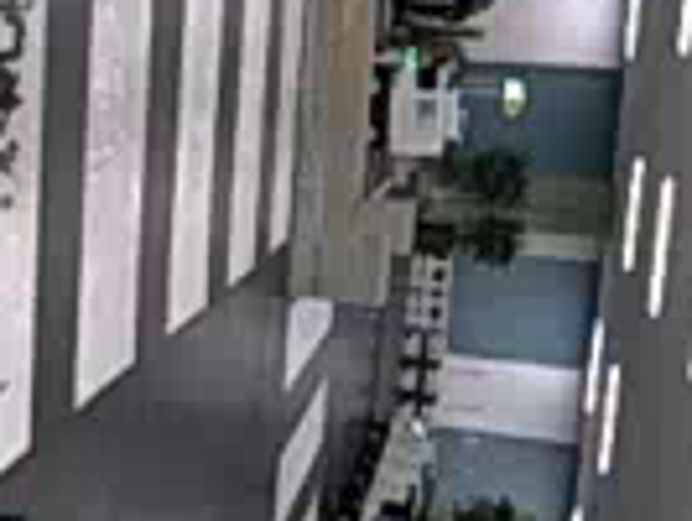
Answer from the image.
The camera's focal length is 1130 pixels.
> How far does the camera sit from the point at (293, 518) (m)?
The point at (293, 518) sits about 8.073 m away.
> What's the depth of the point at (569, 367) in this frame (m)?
I'd say 15.176 m.
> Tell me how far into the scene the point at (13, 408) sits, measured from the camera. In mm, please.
Looks like 2769 mm.
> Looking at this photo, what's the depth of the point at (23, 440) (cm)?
Roughly 287.1 cm.
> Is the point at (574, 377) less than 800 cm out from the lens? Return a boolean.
false
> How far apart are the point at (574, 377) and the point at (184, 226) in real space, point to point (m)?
11.558 m or so.
